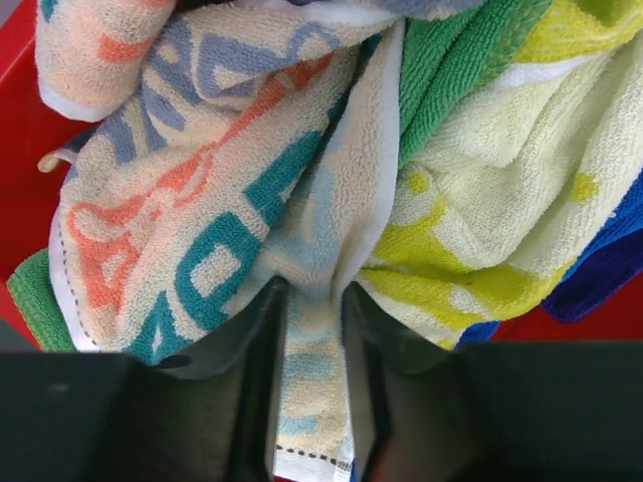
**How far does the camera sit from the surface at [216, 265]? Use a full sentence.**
The picture puts the surface at [216, 265] at a depth of 13.4cm.

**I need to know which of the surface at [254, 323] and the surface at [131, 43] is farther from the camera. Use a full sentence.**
Of the two, the surface at [254, 323] and the surface at [131, 43], the farther is the surface at [131, 43].

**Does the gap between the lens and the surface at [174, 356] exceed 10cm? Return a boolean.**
false

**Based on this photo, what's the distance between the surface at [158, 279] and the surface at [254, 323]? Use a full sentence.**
The Euclidean distance from the surface at [158, 279] to the surface at [254, 323] measures 6.3cm.

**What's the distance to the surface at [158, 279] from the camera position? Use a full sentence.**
The distance from the camera to the surface at [158, 279] is 14.6cm.

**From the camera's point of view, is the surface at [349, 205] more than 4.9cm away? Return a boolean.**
true

